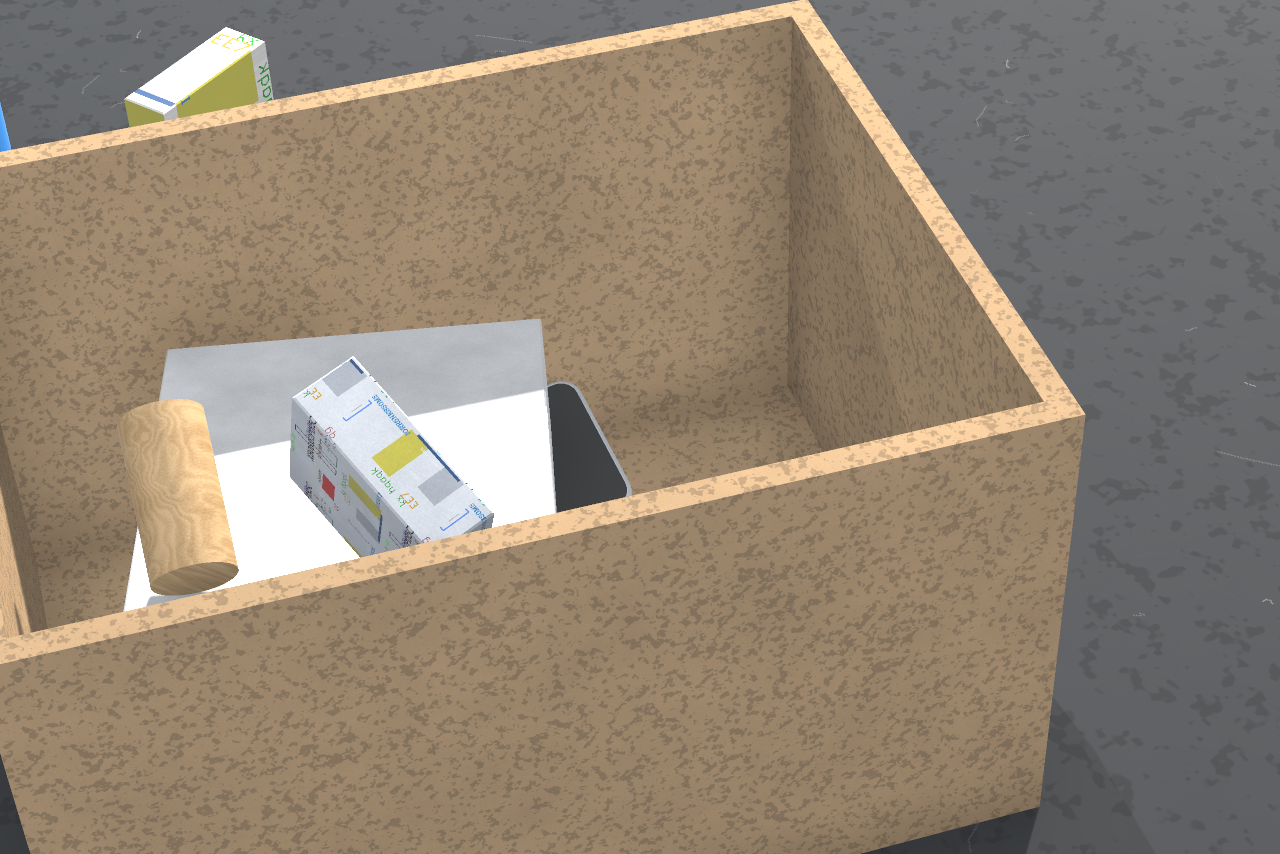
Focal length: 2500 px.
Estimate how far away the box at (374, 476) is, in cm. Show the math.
Physical size ≈ 7.4 cm
Opposite edges: (299, 393), (431, 540)
Apparent size = √((431 - 299)² + (540 - 393)²) = 198 px
Distance = focal length × physical size / apparent size = 2500 × 7.4 / 198 = 93.4 cm
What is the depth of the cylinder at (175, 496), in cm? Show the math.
Physical size ≈ 3.3 cm
Opposite edges: (134, 505), (220, 487)
Apparent size = √((220 - 134)² + (505 - 487)²) = 88 px
Distance = focal length × physical size / apparent size = 2500 × 3.3 / 88 = 93.8 cm
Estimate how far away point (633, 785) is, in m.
0.966
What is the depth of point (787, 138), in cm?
115.8
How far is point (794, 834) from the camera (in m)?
1.016
